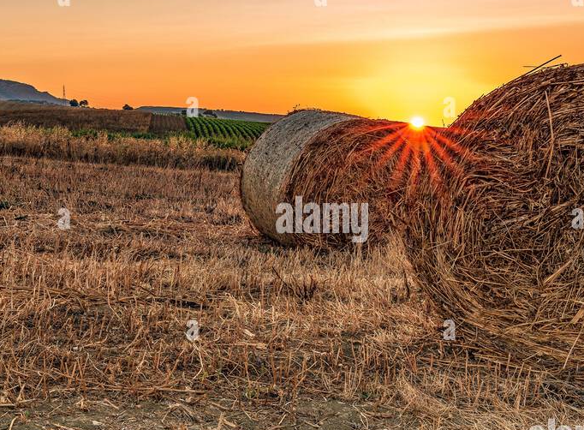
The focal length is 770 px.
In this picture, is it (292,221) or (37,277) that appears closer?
(37,277)

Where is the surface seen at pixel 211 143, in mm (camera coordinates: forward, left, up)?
(31583, 3210, 2861)

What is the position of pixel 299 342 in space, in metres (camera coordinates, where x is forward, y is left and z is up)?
(5.97, -0.06, -0.99)

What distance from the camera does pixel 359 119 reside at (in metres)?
11.0

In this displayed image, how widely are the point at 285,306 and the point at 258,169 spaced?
4426 millimetres

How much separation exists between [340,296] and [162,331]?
6.94ft

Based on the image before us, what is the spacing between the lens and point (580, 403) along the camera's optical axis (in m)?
5.36

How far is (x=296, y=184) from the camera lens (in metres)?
10.5

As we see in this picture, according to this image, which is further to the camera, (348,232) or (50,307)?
(348,232)

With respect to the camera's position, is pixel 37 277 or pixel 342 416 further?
pixel 37 277

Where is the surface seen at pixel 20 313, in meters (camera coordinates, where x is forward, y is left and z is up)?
(6.14, 2.13, -0.78)

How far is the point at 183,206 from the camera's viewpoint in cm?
1393

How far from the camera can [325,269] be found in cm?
898

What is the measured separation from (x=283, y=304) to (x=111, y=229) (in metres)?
4.55

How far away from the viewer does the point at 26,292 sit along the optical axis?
22.0 ft

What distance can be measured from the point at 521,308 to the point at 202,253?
449 cm

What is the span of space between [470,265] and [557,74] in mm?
1698

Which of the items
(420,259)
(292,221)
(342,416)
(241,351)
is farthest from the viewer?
(292,221)

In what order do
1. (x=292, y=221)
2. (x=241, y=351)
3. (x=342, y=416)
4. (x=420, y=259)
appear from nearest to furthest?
(x=342, y=416)
(x=241, y=351)
(x=420, y=259)
(x=292, y=221)

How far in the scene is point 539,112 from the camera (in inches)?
246

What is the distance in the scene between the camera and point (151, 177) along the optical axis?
18.0m

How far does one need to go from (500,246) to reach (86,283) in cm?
369

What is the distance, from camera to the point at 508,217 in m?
6.31
